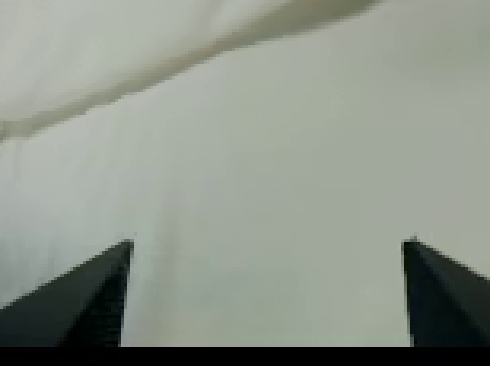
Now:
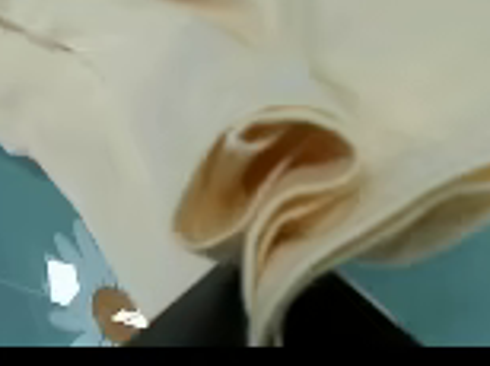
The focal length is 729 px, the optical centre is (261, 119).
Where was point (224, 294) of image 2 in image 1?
on the gripper
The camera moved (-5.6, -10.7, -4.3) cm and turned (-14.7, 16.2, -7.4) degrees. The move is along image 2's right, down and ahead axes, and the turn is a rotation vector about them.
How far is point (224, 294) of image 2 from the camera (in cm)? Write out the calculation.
Match in image 1: it moves with the camera, so can't triangulate
Estimated depth: about 15.6 cm
